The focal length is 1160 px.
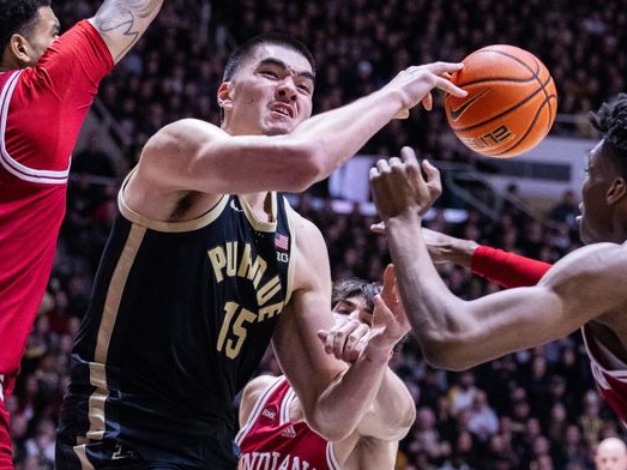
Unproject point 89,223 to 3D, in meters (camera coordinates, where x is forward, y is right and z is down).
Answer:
(14.47, -2.81, -0.14)

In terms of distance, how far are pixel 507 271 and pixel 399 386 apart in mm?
770

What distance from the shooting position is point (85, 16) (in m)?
17.2

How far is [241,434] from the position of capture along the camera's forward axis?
495 centimetres

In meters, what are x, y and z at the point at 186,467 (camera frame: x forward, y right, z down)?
(3.53, -0.38, 0.70)

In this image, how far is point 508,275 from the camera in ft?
13.0

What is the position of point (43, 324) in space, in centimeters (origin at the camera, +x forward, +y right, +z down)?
(1259, -294, 97)

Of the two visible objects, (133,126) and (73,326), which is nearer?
(73,326)

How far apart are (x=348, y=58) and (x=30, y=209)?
1681cm

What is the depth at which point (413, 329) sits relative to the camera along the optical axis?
321 cm

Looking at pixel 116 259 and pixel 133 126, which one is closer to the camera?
pixel 116 259

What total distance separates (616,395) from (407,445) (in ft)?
34.9

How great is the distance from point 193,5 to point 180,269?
702 inches

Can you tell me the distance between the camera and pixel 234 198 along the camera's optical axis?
3787 millimetres

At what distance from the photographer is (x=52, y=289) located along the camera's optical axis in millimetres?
13215

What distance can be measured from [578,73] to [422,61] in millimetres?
3000

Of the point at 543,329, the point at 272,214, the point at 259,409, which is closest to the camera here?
the point at 543,329

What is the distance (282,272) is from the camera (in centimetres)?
383

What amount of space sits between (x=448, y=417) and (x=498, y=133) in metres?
9.99

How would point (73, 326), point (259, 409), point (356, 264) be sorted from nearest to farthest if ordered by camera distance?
point (259, 409) → point (73, 326) → point (356, 264)

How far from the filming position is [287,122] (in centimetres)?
400

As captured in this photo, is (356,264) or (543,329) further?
(356,264)

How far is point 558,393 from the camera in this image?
14622mm
